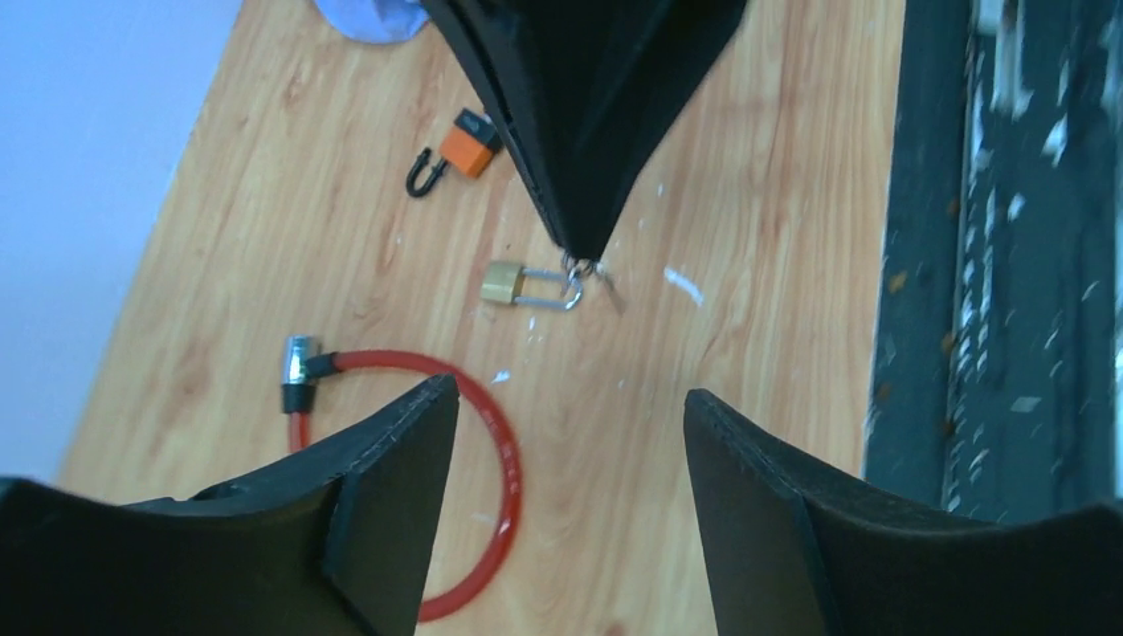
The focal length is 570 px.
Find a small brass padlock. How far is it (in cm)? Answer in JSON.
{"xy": [505, 274], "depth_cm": 40.1}
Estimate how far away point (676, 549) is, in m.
0.318
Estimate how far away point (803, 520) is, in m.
0.073
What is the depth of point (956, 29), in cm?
34.0
